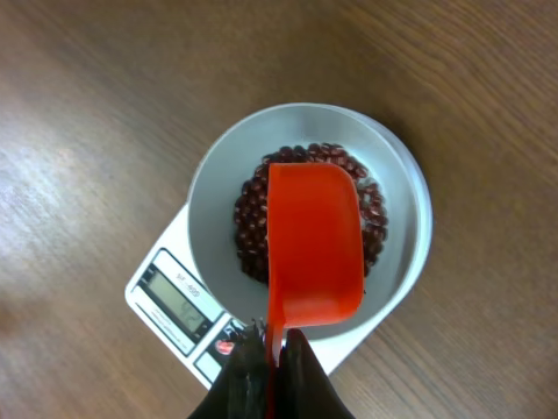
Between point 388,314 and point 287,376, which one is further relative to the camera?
point 388,314

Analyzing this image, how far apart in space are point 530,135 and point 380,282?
0.14 meters

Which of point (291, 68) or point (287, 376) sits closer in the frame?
point (287, 376)

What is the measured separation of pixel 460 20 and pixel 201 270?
23.1 cm

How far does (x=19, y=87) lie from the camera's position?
345 mm

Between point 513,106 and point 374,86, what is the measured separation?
0.290 ft

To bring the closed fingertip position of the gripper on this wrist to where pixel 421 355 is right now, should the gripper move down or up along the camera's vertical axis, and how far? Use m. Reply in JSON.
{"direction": "down", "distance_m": 0.064}

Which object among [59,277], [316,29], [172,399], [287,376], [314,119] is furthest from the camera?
[59,277]

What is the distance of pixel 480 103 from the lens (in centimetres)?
24.4

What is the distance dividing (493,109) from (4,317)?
44.4 centimetres

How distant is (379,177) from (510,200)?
9.4 cm

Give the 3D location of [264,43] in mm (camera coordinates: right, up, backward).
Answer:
(-11, 125, -283)

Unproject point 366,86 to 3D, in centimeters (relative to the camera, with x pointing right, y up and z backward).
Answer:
(6.2, 8.6, -26.3)

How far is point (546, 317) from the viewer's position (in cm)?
23.5

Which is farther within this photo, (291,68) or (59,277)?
(59,277)

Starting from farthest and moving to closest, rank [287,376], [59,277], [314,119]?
[59,277] → [314,119] → [287,376]

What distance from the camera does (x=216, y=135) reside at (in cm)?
29.3

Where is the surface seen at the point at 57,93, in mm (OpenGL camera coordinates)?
(-197, 103, -333)

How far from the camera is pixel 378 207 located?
0.22 metres

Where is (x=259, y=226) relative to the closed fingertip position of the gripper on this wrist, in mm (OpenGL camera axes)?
(-12, 24, -137)

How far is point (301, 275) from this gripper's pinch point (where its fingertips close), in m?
0.02

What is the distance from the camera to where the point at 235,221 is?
0.785ft

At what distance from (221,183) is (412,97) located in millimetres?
142

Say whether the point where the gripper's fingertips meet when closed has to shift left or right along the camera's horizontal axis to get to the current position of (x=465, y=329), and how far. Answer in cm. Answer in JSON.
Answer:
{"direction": "right", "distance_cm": 12.3}

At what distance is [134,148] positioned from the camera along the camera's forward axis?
31.3 cm

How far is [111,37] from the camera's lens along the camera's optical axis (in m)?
0.32

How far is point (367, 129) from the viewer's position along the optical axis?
0.18 meters
